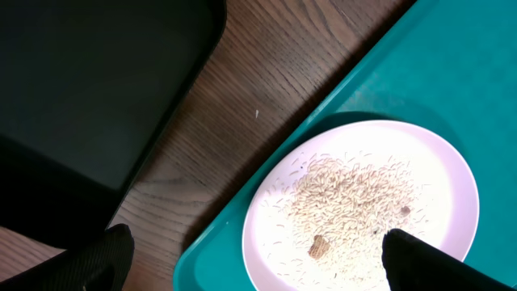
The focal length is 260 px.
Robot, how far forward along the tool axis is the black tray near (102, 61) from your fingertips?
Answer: approx. 0.108 metres
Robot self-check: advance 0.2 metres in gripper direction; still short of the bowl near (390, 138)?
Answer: no
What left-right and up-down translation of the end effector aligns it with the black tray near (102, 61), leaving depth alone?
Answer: left 0.103 metres and up 0.047 metres
